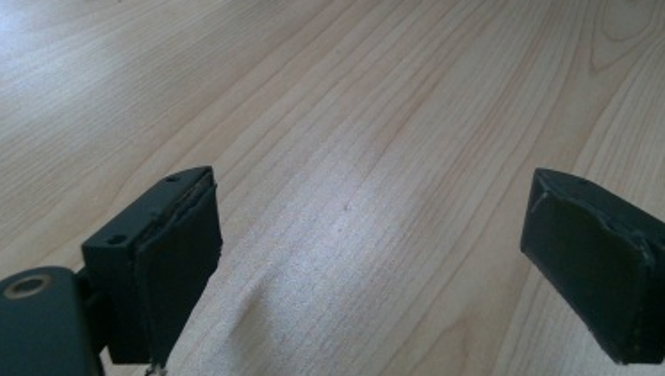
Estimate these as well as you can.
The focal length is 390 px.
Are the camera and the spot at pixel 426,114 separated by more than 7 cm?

Yes.

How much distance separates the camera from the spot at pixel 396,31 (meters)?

Approximately 0.194 m.

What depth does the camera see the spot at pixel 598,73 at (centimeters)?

That's 17.8 cm.

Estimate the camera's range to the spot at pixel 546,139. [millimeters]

Looks like 159 mm.

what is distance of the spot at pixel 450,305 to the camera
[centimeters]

Roughly 12.5 cm.

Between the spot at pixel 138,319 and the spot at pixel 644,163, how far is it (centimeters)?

Around 18.5 cm, point to point.

